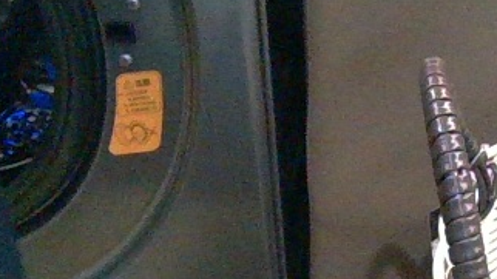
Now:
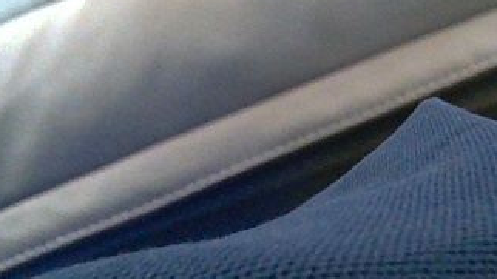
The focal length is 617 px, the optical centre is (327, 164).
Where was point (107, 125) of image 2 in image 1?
out of view
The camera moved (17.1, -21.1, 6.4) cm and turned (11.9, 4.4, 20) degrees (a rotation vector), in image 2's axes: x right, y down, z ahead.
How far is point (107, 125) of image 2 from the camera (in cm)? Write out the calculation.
Same point in image 1: out of view, so can't triangulate
Depth ≈ 26.5 cm
